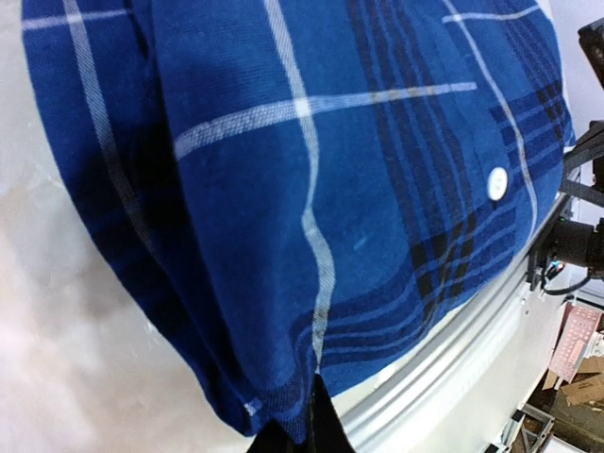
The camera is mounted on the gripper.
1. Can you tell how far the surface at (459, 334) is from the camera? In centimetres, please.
26
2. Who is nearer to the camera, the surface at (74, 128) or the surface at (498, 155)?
surface at (74, 128)
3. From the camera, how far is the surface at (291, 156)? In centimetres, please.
8
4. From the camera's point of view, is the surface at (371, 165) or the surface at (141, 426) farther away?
surface at (141, 426)
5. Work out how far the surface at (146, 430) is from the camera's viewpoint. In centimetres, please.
13
